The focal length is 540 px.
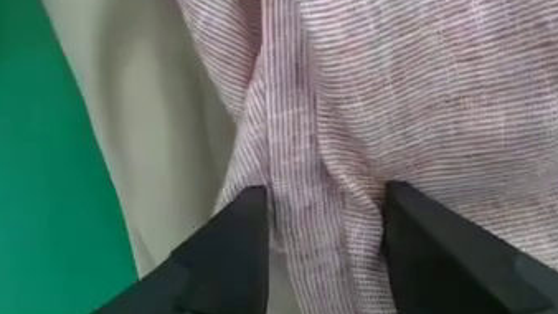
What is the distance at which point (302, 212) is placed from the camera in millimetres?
108

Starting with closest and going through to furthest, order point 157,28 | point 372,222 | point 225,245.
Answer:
1. point 225,245
2. point 372,222
3. point 157,28

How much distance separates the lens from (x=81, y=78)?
0.144 m

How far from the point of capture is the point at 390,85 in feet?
0.323

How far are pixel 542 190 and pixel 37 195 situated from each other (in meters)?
0.130

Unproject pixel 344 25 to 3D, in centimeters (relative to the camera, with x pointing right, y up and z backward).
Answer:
(1.2, 2.3, -9.5)

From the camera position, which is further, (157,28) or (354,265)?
(157,28)

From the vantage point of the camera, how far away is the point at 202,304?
0.064 meters

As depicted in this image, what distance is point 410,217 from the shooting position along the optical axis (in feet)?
0.304

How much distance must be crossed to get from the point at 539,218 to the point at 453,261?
0.044 meters

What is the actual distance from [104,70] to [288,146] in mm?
63

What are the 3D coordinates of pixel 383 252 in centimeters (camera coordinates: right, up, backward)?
(2.0, -1.8, -10.7)

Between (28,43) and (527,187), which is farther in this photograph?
(28,43)

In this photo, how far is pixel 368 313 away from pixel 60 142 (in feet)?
0.323

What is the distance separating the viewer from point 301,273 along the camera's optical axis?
0.110m

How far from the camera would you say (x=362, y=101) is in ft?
0.326

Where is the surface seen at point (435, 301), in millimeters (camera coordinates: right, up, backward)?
(23, -22, -82)

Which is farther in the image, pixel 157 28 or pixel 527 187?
pixel 157 28

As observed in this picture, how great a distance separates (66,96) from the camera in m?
0.152

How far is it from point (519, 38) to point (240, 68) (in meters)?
0.053

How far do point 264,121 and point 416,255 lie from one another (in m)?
0.039

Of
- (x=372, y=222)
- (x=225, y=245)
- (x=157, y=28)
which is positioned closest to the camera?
(x=225, y=245)

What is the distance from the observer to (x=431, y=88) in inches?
3.85
